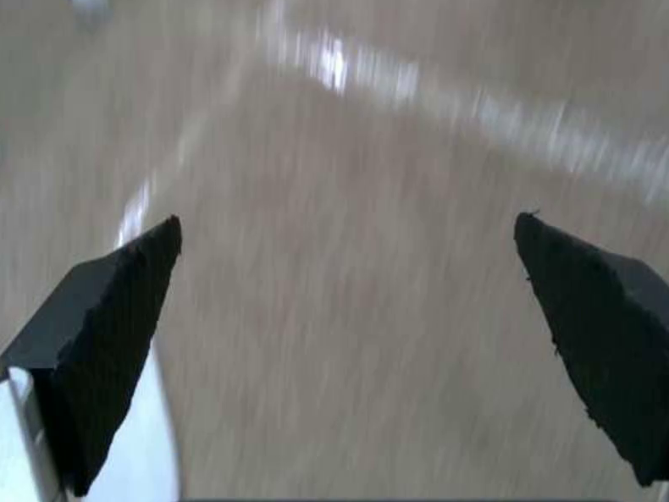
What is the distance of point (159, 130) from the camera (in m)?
0.635

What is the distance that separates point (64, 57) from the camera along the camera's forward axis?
839mm

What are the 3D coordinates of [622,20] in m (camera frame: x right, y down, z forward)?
(0.309, -0.186, 0.446)

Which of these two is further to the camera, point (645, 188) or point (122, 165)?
point (122, 165)

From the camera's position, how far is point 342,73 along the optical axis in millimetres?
552

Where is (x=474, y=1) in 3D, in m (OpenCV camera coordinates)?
(0.180, -0.241, 0.525)

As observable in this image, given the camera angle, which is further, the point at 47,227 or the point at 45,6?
the point at 45,6

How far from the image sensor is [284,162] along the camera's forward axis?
20.61 inches

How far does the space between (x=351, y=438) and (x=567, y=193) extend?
10.44 inches

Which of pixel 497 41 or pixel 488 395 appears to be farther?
pixel 497 41

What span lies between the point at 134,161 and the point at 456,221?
1.605ft

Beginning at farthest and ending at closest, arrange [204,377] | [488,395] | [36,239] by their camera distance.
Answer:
[36,239] > [204,377] > [488,395]

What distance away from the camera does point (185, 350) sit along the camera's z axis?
1.519ft

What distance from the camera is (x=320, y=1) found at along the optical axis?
628mm

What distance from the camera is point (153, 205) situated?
572mm

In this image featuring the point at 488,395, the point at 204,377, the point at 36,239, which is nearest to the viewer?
the point at 488,395

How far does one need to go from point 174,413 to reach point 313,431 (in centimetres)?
16.0

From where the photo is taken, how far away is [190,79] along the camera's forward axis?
2.171ft

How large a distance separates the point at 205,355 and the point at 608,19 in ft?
1.708

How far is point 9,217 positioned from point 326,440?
64.9cm

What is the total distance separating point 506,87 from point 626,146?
123 millimetres

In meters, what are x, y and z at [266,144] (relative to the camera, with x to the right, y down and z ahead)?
(-0.092, -0.108, 0.548)

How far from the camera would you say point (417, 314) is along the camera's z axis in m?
0.397
